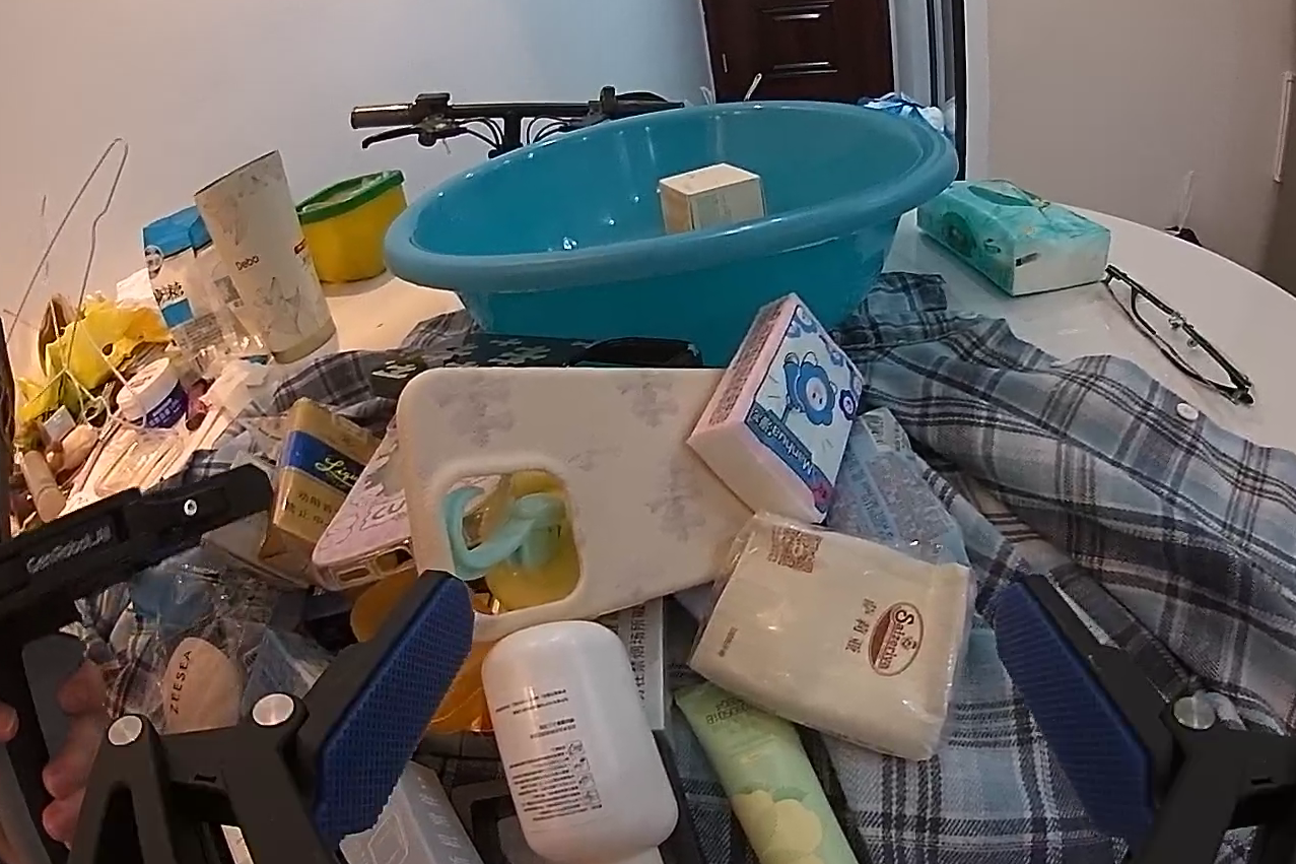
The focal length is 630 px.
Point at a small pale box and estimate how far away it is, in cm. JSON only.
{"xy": [712, 199], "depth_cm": 40.4}
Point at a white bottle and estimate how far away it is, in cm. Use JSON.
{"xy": [581, 745], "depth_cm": 12.1}
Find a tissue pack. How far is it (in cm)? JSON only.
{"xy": [1012, 233], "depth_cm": 34.6}
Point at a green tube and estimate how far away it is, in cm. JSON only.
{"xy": [783, 816], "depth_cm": 13.6}
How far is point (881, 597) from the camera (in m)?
0.170
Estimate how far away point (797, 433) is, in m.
0.203
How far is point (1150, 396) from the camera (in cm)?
25.6
